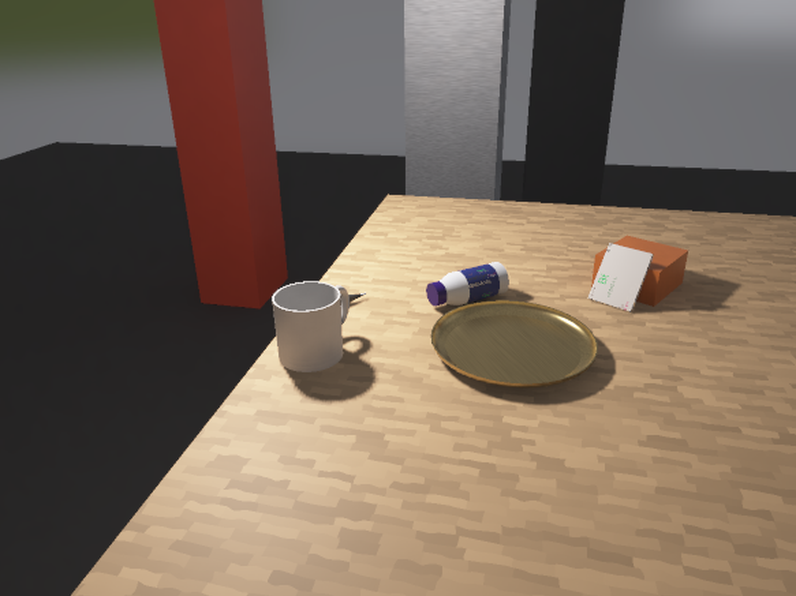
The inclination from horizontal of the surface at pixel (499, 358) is 0°.
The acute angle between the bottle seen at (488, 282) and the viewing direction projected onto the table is 62°.
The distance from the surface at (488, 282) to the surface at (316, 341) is 26 cm.
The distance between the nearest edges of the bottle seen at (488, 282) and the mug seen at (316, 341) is 11 cm.
